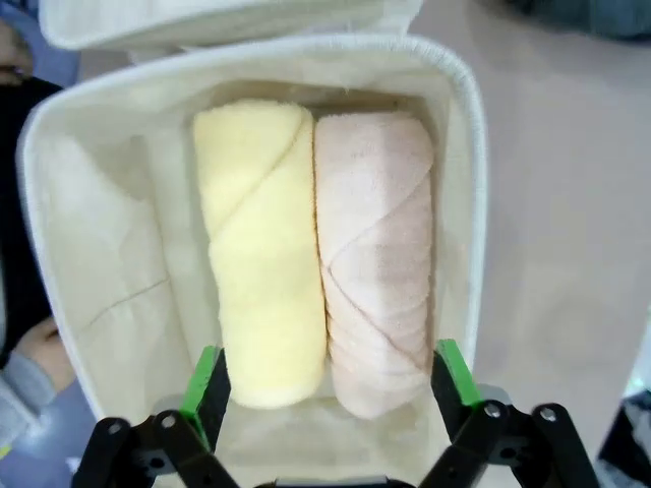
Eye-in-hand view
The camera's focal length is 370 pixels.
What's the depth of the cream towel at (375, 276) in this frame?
around 22.6 cm

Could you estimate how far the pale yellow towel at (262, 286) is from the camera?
around 22.9 cm

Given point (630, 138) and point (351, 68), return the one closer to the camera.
point (351, 68)

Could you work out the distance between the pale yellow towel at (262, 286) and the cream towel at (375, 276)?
around 7.1 cm

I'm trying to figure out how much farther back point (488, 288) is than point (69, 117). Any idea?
around 16.1 cm

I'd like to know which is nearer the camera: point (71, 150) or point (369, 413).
point (71, 150)

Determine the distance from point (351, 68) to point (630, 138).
around 30.9 cm

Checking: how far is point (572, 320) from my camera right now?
around 31.8 cm

